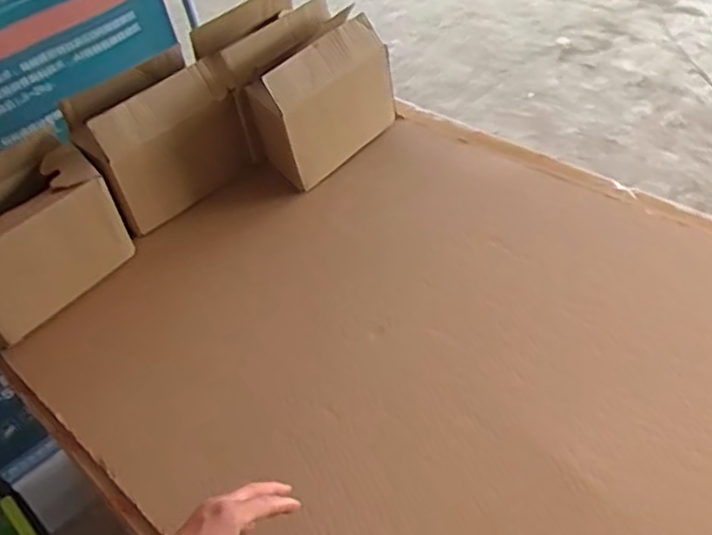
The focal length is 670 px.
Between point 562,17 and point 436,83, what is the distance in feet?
1.92

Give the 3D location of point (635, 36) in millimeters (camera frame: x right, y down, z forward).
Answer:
(1024, -846, 2469)

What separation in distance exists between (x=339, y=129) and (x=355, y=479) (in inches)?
19.61

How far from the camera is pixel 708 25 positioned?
2.51 m

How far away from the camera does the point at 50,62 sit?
1.21 metres

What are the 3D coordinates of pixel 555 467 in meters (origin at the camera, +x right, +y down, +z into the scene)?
(0.186, 0.187, 0.627)

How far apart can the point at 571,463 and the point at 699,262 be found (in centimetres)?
30.2

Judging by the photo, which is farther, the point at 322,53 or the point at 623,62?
the point at 623,62

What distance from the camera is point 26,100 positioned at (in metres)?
1.22

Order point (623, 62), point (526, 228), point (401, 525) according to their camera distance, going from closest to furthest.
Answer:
point (401, 525)
point (526, 228)
point (623, 62)

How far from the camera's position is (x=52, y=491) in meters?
1.64

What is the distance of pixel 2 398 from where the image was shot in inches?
56.39

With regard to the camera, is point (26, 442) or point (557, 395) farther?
point (26, 442)

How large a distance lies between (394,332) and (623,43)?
2.12 metres

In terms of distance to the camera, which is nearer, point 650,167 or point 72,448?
point 72,448

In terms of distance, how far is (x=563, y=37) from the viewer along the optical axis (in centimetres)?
249.0

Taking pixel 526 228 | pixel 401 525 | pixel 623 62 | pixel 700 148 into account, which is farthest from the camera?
pixel 623 62

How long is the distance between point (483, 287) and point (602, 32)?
206.7 centimetres

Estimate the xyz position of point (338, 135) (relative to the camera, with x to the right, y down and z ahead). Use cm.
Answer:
(-2.5, -18.7, 95.7)

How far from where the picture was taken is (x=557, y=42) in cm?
248.1

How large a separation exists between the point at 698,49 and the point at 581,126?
600 millimetres

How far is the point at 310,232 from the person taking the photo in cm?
93.6

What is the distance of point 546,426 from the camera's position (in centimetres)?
65.2
